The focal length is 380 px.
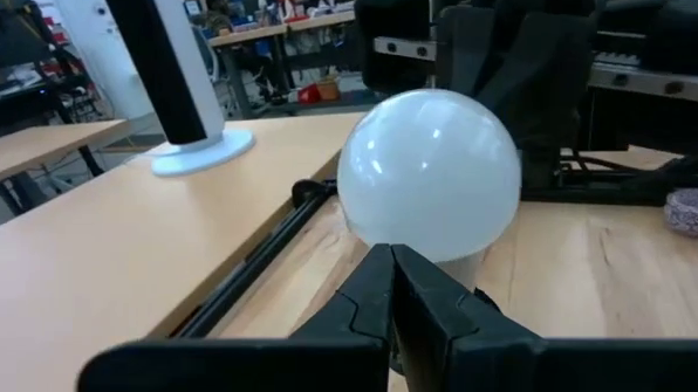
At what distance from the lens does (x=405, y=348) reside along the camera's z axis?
0.086 metres

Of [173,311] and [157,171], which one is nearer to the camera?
[173,311]

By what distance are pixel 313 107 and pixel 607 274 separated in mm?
2555

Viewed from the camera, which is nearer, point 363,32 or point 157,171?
point 363,32

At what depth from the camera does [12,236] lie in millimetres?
860

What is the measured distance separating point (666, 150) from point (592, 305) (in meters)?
0.267

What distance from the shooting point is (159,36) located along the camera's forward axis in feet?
2.747

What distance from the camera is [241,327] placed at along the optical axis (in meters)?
0.468

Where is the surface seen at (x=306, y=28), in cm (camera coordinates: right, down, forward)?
(-26.2, -102.9, 232.2)

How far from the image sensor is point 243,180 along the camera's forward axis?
86.6 cm

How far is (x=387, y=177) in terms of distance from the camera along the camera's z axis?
12.2 cm

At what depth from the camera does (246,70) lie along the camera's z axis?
319.7 cm

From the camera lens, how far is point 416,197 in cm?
11.9

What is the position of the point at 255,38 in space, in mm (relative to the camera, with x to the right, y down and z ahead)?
(-620, -1055, 2526)

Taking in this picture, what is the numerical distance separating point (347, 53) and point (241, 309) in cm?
246.1

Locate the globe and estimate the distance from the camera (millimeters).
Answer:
(430,172), 118 millimeters

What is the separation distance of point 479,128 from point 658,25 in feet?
0.345
